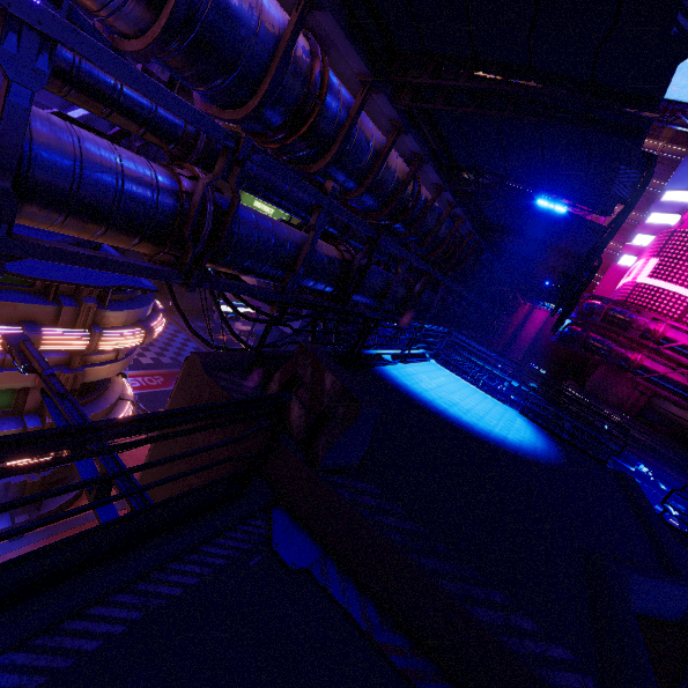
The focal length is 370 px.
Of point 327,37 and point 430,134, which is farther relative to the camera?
point 430,134

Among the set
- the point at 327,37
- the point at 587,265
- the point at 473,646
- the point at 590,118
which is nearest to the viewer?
the point at 473,646

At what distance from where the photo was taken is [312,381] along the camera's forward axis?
4563 millimetres

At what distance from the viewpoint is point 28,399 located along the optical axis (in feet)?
41.5

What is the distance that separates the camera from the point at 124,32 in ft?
14.5

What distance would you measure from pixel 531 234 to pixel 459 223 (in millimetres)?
2683

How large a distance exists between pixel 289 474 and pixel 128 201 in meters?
4.11

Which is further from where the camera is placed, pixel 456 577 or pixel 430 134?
pixel 430 134

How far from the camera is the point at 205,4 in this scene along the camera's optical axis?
4.37 m

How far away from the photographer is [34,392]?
12686mm

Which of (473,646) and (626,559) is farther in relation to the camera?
(626,559)

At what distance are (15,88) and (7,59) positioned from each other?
0.22m

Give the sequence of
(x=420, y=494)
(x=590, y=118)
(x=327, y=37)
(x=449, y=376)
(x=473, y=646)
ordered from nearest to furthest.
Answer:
(x=473, y=646)
(x=420, y=494)
(x=590, y=118)
(x=327, y=37)
(x=449, y=376)

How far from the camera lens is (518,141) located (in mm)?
7539

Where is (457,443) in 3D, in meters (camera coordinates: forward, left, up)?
(6.81, -2.08, -1.83)

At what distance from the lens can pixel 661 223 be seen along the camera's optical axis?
40.1 meters

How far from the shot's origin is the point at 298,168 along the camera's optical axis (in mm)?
7503

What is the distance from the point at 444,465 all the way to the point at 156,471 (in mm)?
4240

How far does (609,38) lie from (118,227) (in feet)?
21.0

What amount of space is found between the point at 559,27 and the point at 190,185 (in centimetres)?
524

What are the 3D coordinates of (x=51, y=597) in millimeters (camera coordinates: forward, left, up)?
(2332, 1858, -1609)

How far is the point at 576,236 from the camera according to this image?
1141cm

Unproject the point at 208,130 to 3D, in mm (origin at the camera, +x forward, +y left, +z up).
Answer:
(4944, 1811, 2862)
